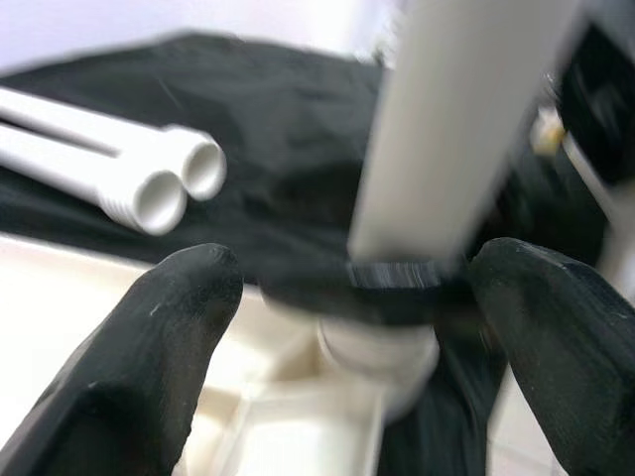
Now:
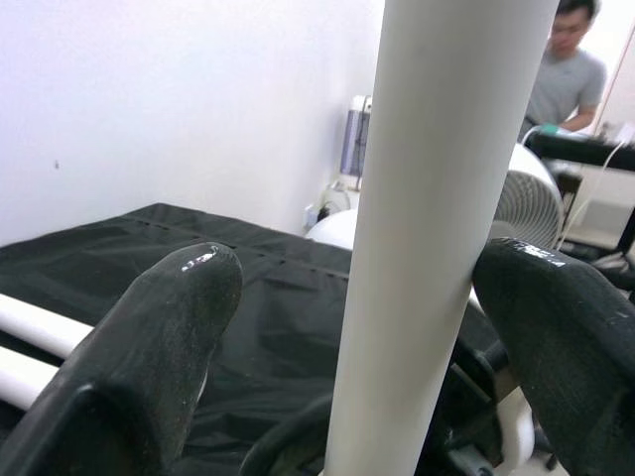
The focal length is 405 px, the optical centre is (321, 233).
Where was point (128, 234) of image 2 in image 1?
[156, 56]
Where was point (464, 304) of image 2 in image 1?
on the gripper
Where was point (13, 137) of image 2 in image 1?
out of view
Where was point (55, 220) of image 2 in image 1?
[78, 37]
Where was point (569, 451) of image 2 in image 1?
on the gripper
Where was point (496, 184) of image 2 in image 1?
moved
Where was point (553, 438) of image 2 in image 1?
on the gripper
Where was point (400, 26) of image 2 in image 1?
moved
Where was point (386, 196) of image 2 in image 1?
moved
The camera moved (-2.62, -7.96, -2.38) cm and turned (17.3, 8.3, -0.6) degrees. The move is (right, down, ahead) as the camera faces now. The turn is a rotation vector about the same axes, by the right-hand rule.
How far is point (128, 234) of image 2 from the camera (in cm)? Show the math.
Match in image 1: (156, 56)
Lens distortion: small
Corrected for the turn = (156, 56) rotated by (-17.3, -8.3, 0.6) degrees = (101, 179)
Parallax in y = 179 − 234 = -55 px
Pixels from centre = 179 − 233 = -54 px
Depth = (focal length × move down − pixels from centre × move ahead) ÷ parallax = (405 × (-7.96) − (-54) × (-2.38)) ÷ (-55) = (-3223.8 − 128.52) ÷ (-55) = -3352.32 ÷ (-55) = 61.0 cm
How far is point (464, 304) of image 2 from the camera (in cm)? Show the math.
Match in image 1: it moves with the camera, so can't triangulate
Depth by eye ≈ 9.8 cm
